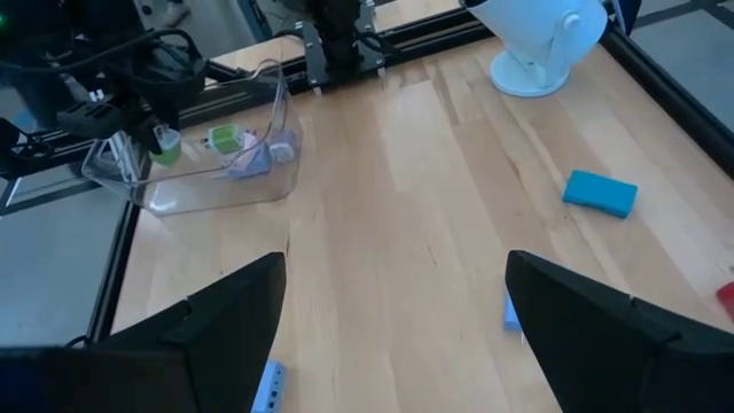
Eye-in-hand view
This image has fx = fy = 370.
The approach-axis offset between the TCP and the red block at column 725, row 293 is 17 centimetres.
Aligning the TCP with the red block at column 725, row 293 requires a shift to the right.
